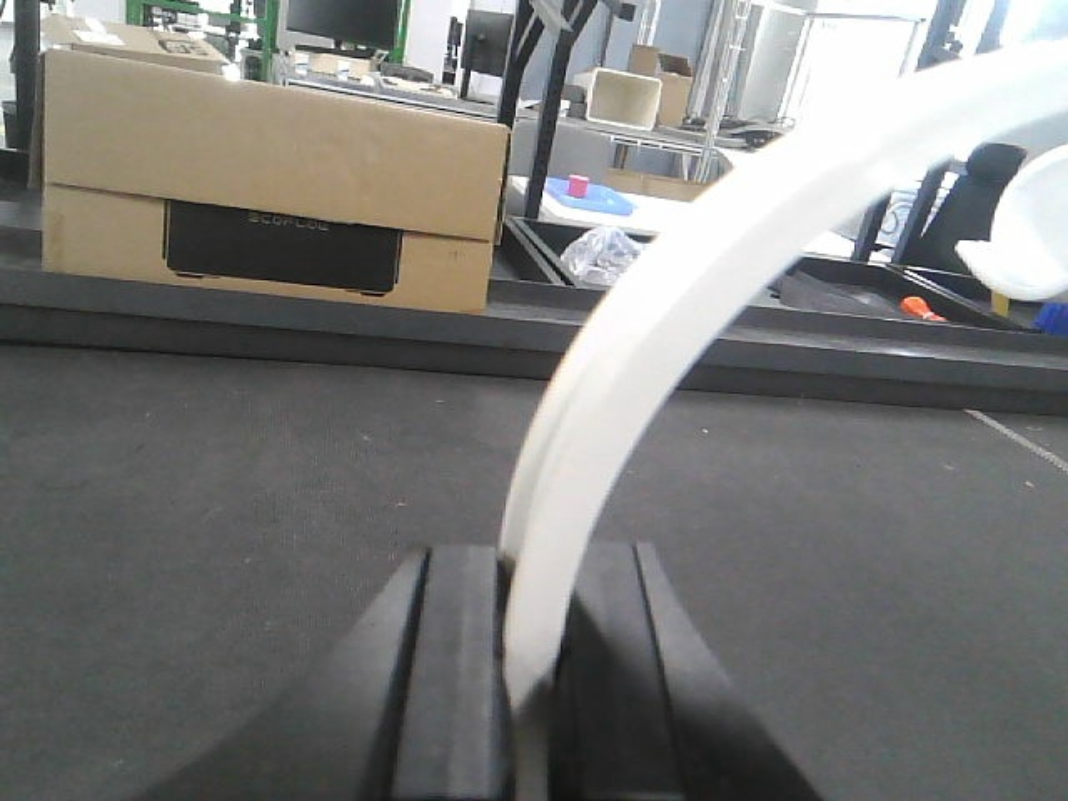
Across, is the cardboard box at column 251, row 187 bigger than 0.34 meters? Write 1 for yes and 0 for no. 0
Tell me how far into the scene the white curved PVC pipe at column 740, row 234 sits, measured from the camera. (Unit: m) ~0.09 meters
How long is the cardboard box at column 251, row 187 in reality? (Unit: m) ~0.44 meters
